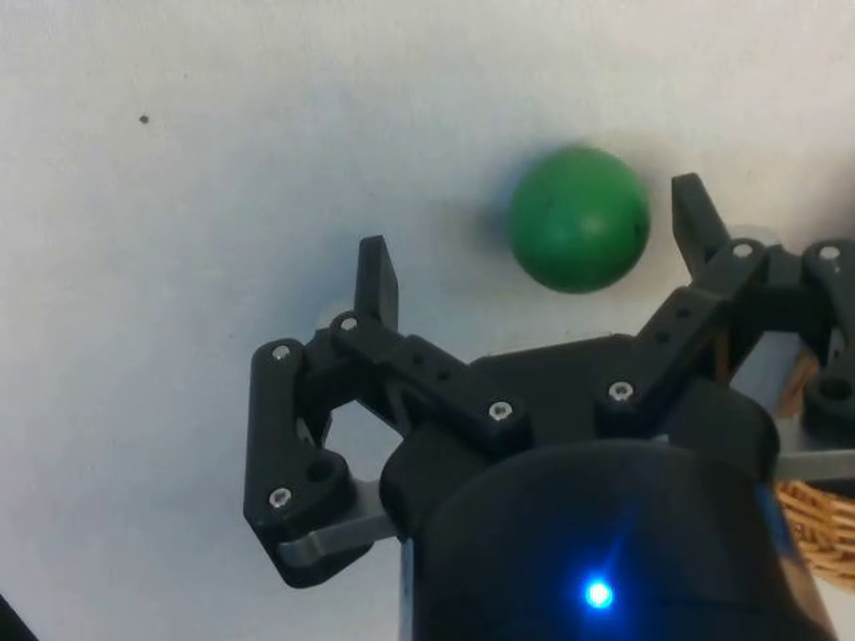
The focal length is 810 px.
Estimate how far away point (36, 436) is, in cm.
34.6
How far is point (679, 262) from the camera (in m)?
0.279
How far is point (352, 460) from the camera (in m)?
0.346
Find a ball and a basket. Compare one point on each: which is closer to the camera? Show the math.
Ball: at (580, 212), depth: about 22.4 cm
Basket: at (820, 517), depth: about 27.8 cm
Comparison: 22.4 < 27.8
Answer: ball
